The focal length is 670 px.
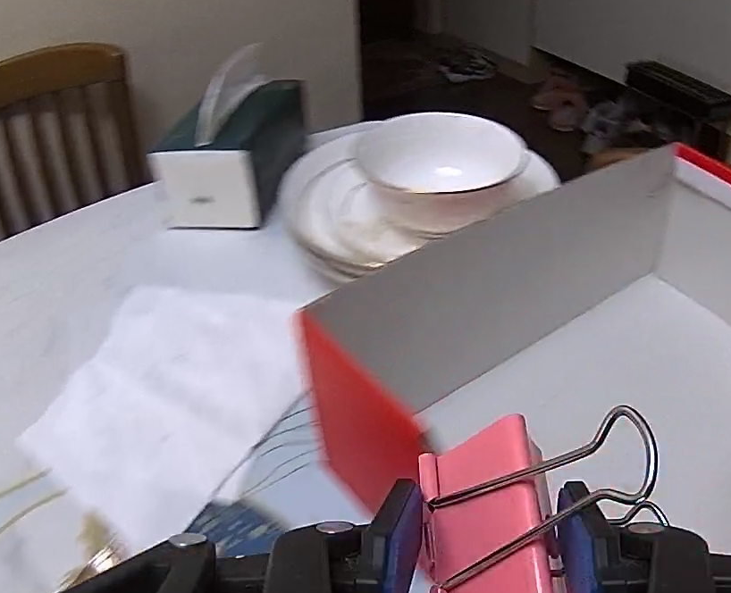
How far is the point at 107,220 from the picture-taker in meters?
0.583

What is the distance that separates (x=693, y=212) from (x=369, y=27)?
115.27 inches

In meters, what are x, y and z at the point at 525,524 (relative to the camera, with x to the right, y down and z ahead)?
(0.033, 0.049, 0.134)

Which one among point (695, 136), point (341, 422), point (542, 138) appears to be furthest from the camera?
point (542, 138)

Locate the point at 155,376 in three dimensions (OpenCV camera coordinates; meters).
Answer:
(-0.137, 0.049, 0.417)

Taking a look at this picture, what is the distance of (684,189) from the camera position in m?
0.405

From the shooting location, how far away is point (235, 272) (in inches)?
19.77

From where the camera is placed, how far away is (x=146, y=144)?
124.8 centimetres

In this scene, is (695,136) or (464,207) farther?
(695,136)

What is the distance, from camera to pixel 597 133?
7.147 feet

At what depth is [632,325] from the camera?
41.8 cm

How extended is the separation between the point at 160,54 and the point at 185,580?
1.244 meters

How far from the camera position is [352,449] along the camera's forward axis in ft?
0.984

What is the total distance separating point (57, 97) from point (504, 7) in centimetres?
213.5

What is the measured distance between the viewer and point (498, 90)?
2.651m

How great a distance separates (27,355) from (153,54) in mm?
878

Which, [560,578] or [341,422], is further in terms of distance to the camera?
[341,422]

